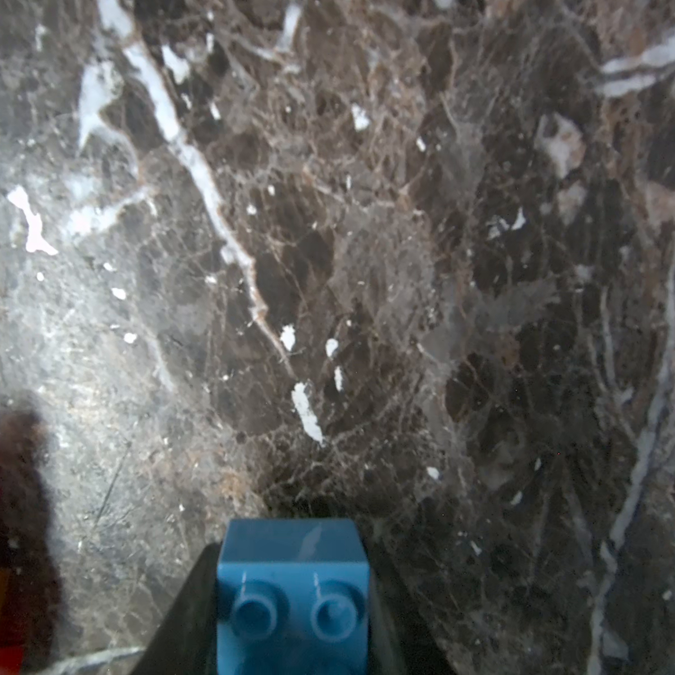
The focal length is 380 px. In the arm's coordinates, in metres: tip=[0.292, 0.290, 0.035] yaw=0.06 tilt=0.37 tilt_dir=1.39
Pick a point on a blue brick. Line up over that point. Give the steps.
Blue brick: pixel (292, 584)
Spot straight below the gripper: (288, 563)
Offset right in the picture ≈ -0.001 m
Offset up in the picture ≈ 0.007 m (as if seen from straight overhead; perspective puts the point's pixel below the landing spot)
Picture right, in the arm's axes = (cos(yaw), sin(yaw)) = (cos(0.06), sin(0.06)) = (0.998, 0.060)
Picture up, in the arm's axes = (-sin(yaw), cos(yaw)) = (-0.060, 0.998)
Move = offset right * picture right + offset up * picture up = -0.001 * (0.998, 0.060) + 0.007 * (-0.060, 0.998) = (-0.001, 0.007) m
Goal = tip + move = (0.292, 0.290) + (-0.001, 0.007) = (0.291, 0.297) m
Distance to move = sqrt((-0.001)^2 + 0.007^2) = 0.007 m
Already lined up (within 0.02 m)? 0.007 < 0.02, so yes
